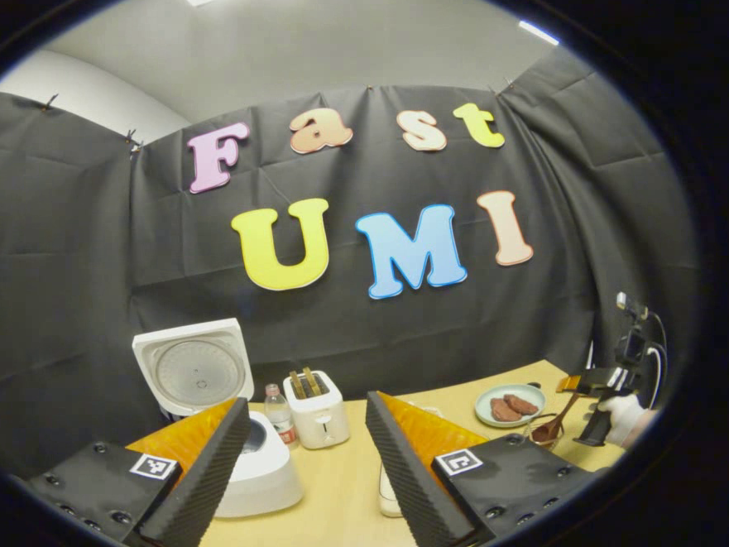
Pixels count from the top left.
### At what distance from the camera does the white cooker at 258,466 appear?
29.9cm

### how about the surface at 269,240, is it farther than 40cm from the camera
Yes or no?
yes

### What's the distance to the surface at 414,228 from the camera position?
93.1cm

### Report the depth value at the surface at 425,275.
93.1cm

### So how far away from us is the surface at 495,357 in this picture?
91.9cm

